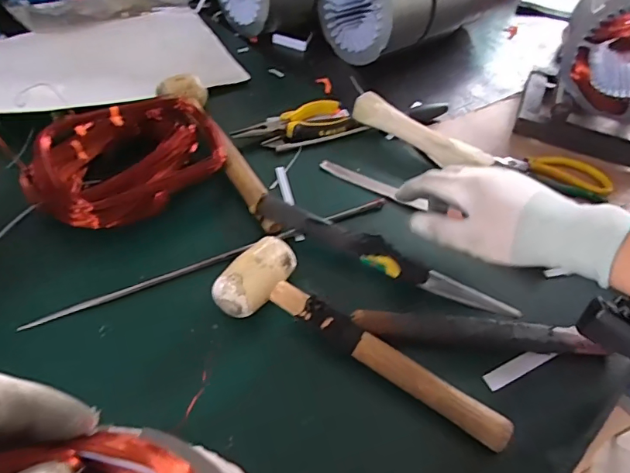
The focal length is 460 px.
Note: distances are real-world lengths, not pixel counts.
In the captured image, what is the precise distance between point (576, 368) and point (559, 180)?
25.6cm

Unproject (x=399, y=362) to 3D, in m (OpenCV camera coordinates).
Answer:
(0.068, 0.101, 0.368)

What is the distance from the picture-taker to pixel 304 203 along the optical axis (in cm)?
50.9

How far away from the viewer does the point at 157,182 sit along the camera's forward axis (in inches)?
18.84

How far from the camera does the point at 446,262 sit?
18.84 inches

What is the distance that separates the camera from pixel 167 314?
0.410 metres

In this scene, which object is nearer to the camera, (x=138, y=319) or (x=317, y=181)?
(x=138, y=319)

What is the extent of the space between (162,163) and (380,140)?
0.895 ft

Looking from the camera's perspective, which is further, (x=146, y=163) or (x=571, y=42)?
(x=571, y=42)

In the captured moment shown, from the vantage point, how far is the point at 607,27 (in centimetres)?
55.4

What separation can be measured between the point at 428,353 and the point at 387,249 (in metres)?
0.104

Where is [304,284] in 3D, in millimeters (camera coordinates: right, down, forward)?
(-11, 50, 473)

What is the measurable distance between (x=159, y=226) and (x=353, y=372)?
0.264 metres

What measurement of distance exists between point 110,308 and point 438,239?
11.63 inches

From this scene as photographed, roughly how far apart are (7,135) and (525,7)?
985 millimetres

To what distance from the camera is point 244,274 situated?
1.251ft

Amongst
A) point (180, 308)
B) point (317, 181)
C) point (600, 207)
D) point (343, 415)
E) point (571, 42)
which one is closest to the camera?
point (600, 207)

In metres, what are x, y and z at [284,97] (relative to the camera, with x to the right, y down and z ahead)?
(-0.045, -0.207, 0.681)

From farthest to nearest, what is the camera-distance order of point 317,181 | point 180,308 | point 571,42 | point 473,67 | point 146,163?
point 473,67 → point 571,42 → point 317,181 → point 146,163 → point 180,308

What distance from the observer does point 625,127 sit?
2.223ft

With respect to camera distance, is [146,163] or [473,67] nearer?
[146,163]

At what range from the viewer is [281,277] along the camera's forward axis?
0.400 meters

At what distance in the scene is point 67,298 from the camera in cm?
42.8
